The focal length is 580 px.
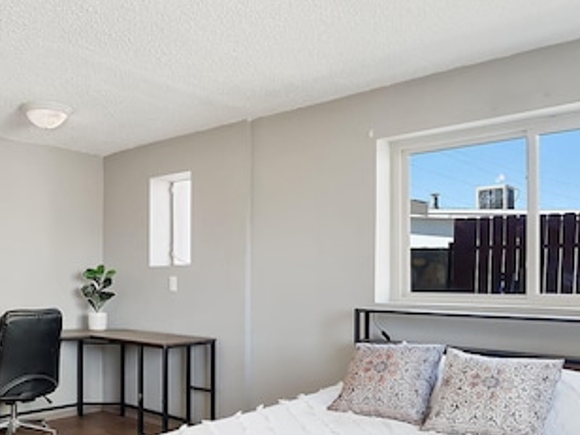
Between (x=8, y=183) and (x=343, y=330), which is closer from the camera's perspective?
(x=343, y=330)

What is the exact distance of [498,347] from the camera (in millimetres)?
3123

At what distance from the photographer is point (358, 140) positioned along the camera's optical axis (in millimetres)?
3702

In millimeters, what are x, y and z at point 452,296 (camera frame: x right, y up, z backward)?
(902, -466, -3459)

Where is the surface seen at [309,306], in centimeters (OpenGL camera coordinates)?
(11, -58, -379)

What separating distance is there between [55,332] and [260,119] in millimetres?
2111

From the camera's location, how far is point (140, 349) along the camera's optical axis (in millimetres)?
4508

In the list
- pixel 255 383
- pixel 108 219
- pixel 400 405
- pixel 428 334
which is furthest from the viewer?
pixel 108 219

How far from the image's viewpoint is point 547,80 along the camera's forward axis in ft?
10.3

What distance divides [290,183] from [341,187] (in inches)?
15.5

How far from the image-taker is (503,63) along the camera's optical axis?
3264 millimetres

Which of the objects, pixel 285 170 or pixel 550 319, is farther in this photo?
pixel 285 170

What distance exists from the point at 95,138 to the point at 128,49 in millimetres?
1920

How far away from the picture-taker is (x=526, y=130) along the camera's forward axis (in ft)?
10.9

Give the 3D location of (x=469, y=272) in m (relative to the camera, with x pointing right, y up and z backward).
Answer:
(0.98, -0.32, -3.45)

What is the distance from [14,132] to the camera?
14.1ft

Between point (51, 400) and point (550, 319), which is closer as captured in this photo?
point (550, 319)

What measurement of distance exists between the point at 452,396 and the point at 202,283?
2335 millimetres

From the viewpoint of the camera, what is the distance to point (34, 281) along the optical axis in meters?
4.59

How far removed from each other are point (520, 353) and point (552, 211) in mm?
745

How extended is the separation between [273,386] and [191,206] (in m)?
1.56

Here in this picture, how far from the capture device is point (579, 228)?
10.4 feet

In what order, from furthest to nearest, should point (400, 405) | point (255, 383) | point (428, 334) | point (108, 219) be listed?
1. point (108, 219)
2. point (255, 383)
3. point (428, 334)
4. point (400, 405)
